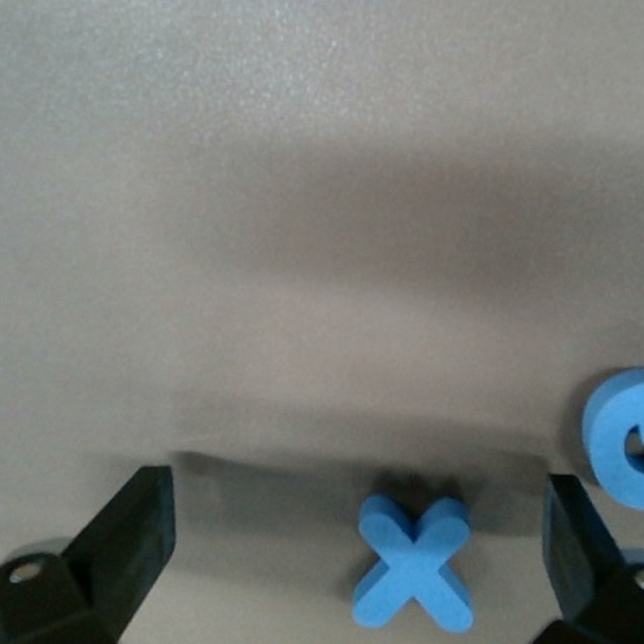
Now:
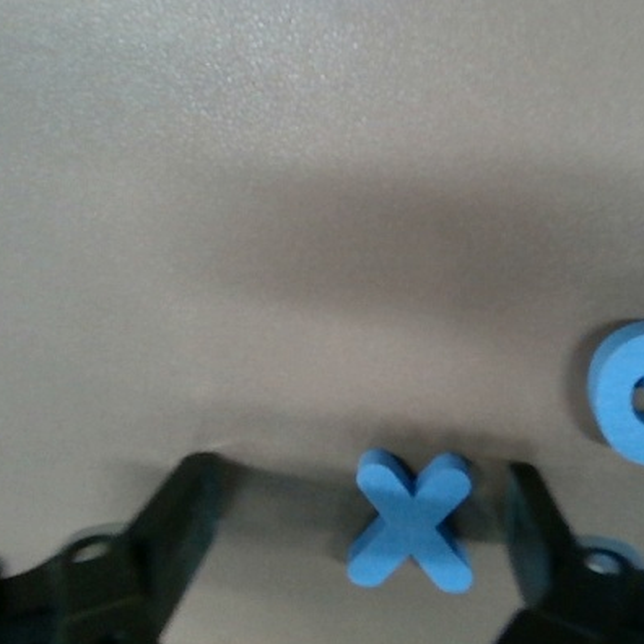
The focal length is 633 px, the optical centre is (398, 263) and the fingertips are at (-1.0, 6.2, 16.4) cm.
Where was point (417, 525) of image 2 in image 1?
[419, 569]
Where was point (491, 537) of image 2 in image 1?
[490, 579]
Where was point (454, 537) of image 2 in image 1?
[455, 579]
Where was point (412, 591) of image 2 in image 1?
[415, 630]
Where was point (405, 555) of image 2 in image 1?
[408, 597]
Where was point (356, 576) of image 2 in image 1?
[360, 617]
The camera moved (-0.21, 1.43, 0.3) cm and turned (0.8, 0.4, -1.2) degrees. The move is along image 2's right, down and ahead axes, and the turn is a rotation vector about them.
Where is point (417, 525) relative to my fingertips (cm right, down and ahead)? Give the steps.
Match in image 1: (419, 569)
Lens distortion: small
Corrected for the turn = (419, 569) rotated by (-0.8, -0.4, 1.2) degrees = (408, 580)
Shift in y = 580 - 525 = 55 px
Pixels from centre = 580 - 263 = 317 px
Depth = (focal length * move down - pixels from centre * move ahead) / shift = (633 * 1.43 - 317 * 0.3) / 55 = (905.19 - 95.1) / 55 = 810.09 / 55 = 14.7 cm
Right of the camera = (x - centre x) * depth / focal length = (417 - 398) * 14.7 / 633 = 0.4 cm
Down from the camera = (y - centre y) * depth / focal length = (525 - 263) * 14.7 / 633 = 6.1 cm
From the fingertips = (right, down, depth) - fingertips = (0.4, 6.1, 14.7) - (-1.0, 6.2, 16.4) = (1.4, -0.1, -1.7) cm
Would the fingertips close on that exact spot? yes
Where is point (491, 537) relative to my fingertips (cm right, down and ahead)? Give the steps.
Match in image 1: (490, 579)
Lens distortion: small
Corrected for the turn = (490, 579) rotated by (-0.8, -0.4, 1.2) degrees = (479, 592)
Shift in y = 592 - 537 = 55 px
Pixels from centre = 592 - 263 = 329 px
Depth = (focal length * move down - pixels from centre * move ahead) / shift = (633 * 1.43 - 329 * 0.3) / 55 = (905.19 - 98.7) / 55 = 806.49 / 55 = 14.7 cm
Right of the camera = (x - centre x) * depth / focal length = (491 - 398) * 14.7 / 633 = 2.2 cm
Down from the camera = (y - centre y) * depth / focal length = (537 - 263) * 14.7 / 633 = 6.4 cm
From the fingertips = (right, down, depth) - fingertips = (2.2, 6.4, 14.7) - (-1.0, 6.2, 16.4) = (3.2, 0.2, -1.7) cm
Would the fingertips close on that exact spot? maybe
